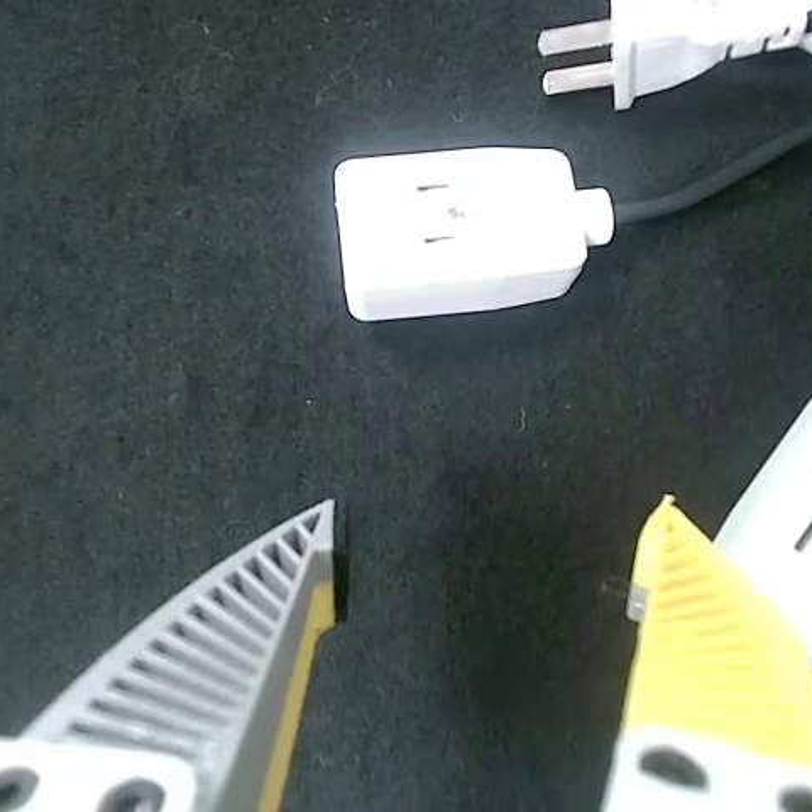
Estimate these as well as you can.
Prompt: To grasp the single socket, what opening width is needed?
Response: about 3.3 cm

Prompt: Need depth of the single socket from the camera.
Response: about 15.3 cm

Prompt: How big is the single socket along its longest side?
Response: about 5.6 cm

